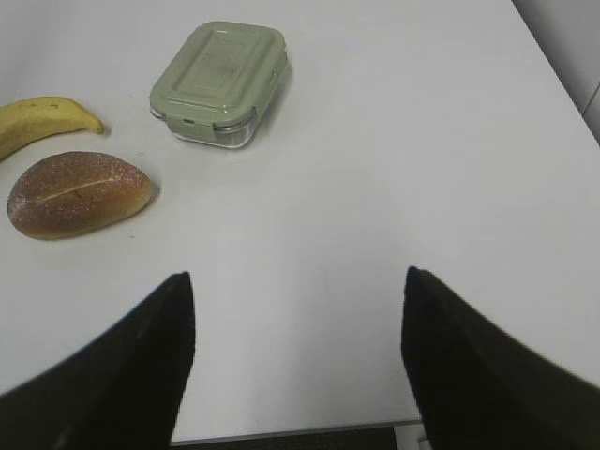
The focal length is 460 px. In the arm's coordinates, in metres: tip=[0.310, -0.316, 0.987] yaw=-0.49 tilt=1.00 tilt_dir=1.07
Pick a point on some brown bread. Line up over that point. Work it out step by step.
Brown bread: pixel (80, 194)
Where the gripper would land: (286, 429)
Error right in the picture ≈ -0.164 m
Error up in the picture ≈ 0.170 m
Picture right, in the arm's axes = (cos(yaw), sin(yaw)) = (cos(-0.49), sin(-0.49)) = (0.882, -0.471)
Picture up, in the arm's axes = (-sin(yaw), cos(yaw)) = (0.471, 0.882)
Move = error right × picture right + error up × picture up = -0.164 × (0.882, -0.471) + 0.170 × (0.471, 0.882) = (-0.065, 0.227) m
New position = tip + move = (0.310, -0.316) + (-0.065, 0.227) = (0.245, -0.089) m
Distance to move = √((-0.065)² + 0.227²) = 0.236 m
Lined up before the move (within 0.02 m)? 0.236 ≥ 0.02, so no
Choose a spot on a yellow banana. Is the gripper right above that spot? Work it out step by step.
Yellow banana: pixel (43, 120)
Where the gripper would land: (286, 429)
Error right in the picture ≈ -0.235 m
Error up in the picture ≈ 0.278 m
Picture right, in the arm's axes = (cos(yaw), sin(yaw)) = (cos(-0.49), sin(-0.49)) = (0.882, -0.471)
Picture up, in the arm's axes = (-sin(yaw), cos(yaw)) = (0.471, 0.882)
Move = error right × picture right + error up × picture up = -0.235 × (0.882, -0.471) + 0.278 × (0.471, 0.882) = (-0.076, 0.356) m
New position = tip + move = (0.310, -0.316) + (-0.076, 0.356) = (0.234, 0.040) m
Distance to move = √((-0.076)² + 0.356²) = 0.364 m
Lined up (within 0.02 m)? 0.364 ≥ 0.02, so no
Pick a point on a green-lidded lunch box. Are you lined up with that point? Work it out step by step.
Green-lidded lunch box: pixel (220, 81)
Where the gripper would land: (286, 429)
Error right in the picture ≈ -0.060 m
Error up in the picture ≈ 0.287 m
Picture right, in the arm's axes = (cos(yaw), sin(yaw)) = (cos(-0.49), sin(-0.49)) = (0.882, -0.471)
Picture up, in the arm's axes = (-sin(yaw), cos(yaw)) = (0.471, 0.882)
Move = error right × picture right + error up × picture up = -0.060 × (0.882, -0.471) + 0.287 × (0.471, 0.882) = (0.082, 0.281) m
New position = tip + move = (0.310, -0.316) + (0.082, 0.281) = (0.392, -0.035) m
Distance to move = √(0.082² + 0.281²) = 0.293 m
Lined up (within 0.02 m)? 0.293 ≥ 0.02, so no
